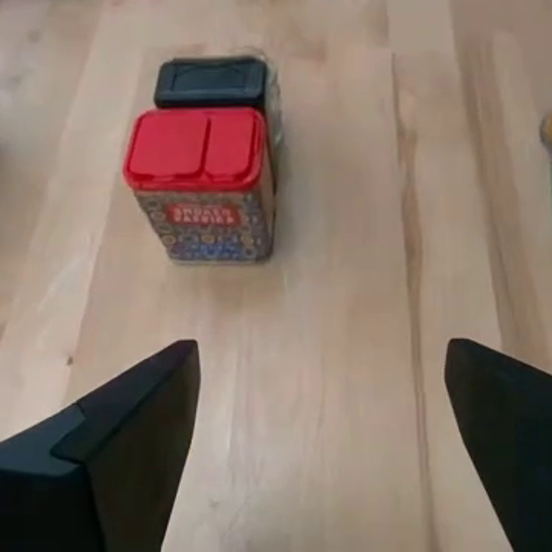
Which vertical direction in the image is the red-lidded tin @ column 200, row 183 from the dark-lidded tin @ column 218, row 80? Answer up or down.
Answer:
down
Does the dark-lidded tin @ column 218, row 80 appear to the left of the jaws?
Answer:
yes
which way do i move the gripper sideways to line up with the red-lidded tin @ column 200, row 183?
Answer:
left
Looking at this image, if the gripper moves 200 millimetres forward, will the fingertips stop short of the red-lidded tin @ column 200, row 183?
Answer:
no
